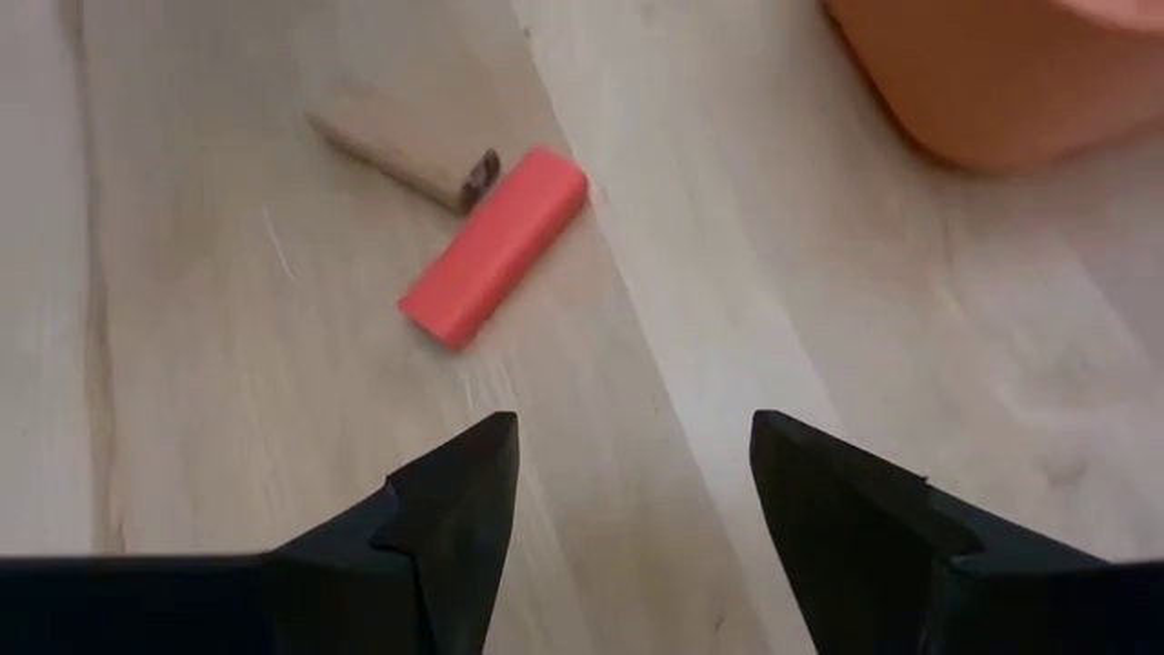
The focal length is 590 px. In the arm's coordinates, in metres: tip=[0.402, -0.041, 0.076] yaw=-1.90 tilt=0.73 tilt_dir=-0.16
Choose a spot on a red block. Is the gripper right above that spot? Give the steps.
Red block: pixel (515, 224)
Spot straight below the gripper: (658, 476)
Gap right in the picture ≈ -0.044 m
Gap up in the picture ≈ 0.081 m
Picture right, in the arm's axes = (cos(yaw), sin(yaw)) = (cos(-1.90), sin(-1.90)) = (-0.323, -0.946)
Picture up, in the arm's axes = (-sin(yaw), cos(yaw)) = (0.946, -0.323)
Move = gap right · picture right + gap up · picture up = -0.044 · (-0.323, -0.946) + 0.081 · (0.946, -0.323) = (0.091, 0.015) m
New position = tip + move = (0.402, -0.041) + (0.091, 0.015) = (0.493, -0.026) m
Length of the move = √(0.091² + 0.015²) = 0.092 m
Lined up (within 0.02 m)? 0.092 ≥ 0.02, so no
